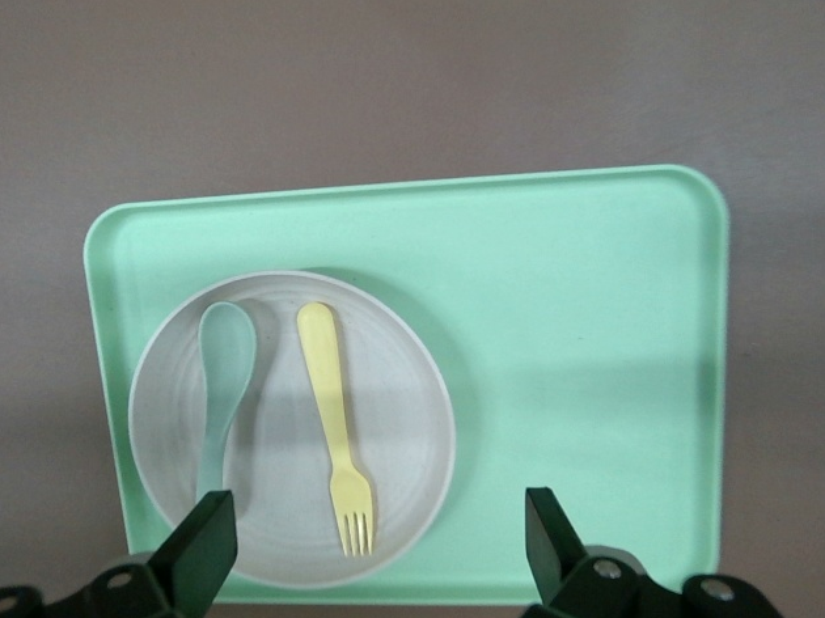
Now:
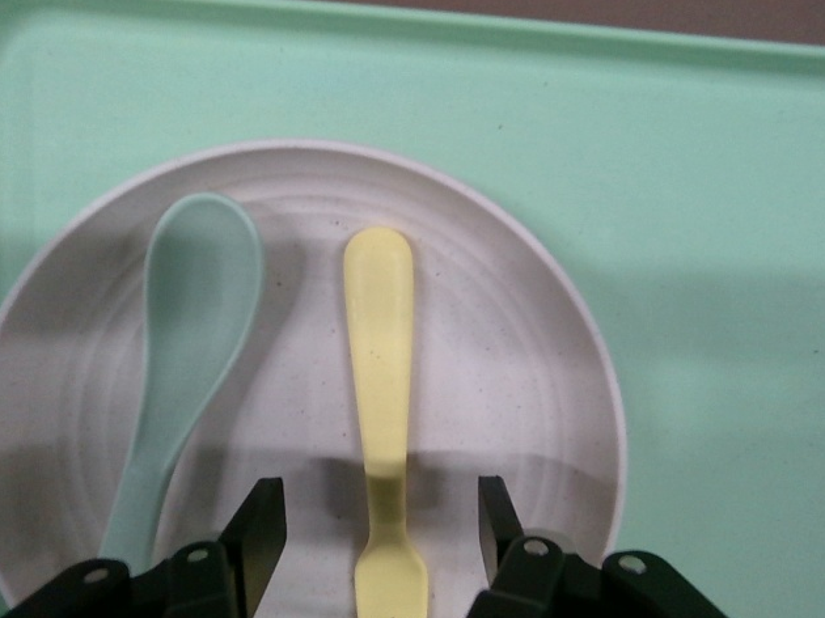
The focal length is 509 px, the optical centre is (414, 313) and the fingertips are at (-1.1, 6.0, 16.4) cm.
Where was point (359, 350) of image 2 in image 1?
[311, 368]
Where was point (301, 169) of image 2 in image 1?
[267, 281]
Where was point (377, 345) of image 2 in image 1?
[319, 363]
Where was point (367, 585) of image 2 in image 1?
[337, 494]
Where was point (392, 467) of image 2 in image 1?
[336, 425]
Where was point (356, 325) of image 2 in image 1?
[308, 356]
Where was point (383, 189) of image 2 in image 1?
[311, 283]
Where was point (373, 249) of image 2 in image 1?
[311, 316]
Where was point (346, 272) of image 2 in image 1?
[299, 329]
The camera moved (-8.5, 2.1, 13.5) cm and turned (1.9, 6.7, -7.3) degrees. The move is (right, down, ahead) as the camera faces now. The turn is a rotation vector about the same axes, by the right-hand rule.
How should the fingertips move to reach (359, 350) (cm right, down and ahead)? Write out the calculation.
Match in image 1: (311, 368)
Lens distortion: small
With the camera's turn undone = (311, 368) rotated by (-1.9, -6.7, 7.3) degrees = (239, 369)
Shift in x = 239 - 359 = -120 px
Pixels from centre = 239 - 414 = -175 px
Depth = (focal length * move right - pixels from centre * move ahead) / shift = (509 * (-8.5) - (-175) * 13.5) / (-120) = (-4326.5 - (-2362.5)) / (-120) = -1964 / (-120) = 16.4 cm
Right of the camera = (x - centre x) * depth / focal length = (359 - 414) * 16.4 / 509 = -1.8 cm
Down from the camera = (y - centre y) * depth / focal length = (350 - 313) * 16.4 / 509 = 1.2 cm
From the fingertips = (right, down, depth) - fingertips = (-1.8, 1.2, 16.4) - (-1.1, 6.0, 16.4) = (-0.7, -4.8, 0.0) cm
Is that point where the fingertips would close? no
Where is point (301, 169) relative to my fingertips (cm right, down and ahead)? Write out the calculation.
Match in image 1: (267, 281)
Lens distortion: small
With the camera's turn undone = (267, 281) rotated by (-1.9, -6.7, 7.3) degrees = (205, 274)
Shift in y = 274 - 169 = 105 px
Pixels from centre = 274 - 313 = -39 px
Depth = (focal length * move down - pixels from centre * move ahead) / shift = (509 * 2.1 - (-39) * 13.5) / 105 = (1068.9 - (-526.5)) / 105 = 1595.4 / 105 = 15.2 cm
Right of the camera = (x - centre x) * depth / focal length = (301 - 414) * 15.2 / 509 = -3.4 cm
Down from the camera = (y - centre y) * depth / focal length = (169 - 313) * 15.2 / 509 = -4.3 cm
From the fingertips = (right, down, depth) - fingertips = (-3.4, -4.3, 15.2) - (-1.1, 6.0, 16.4) = (-2.3, -10.3, -1.2) cm
Is that point where the fingertips would close? no
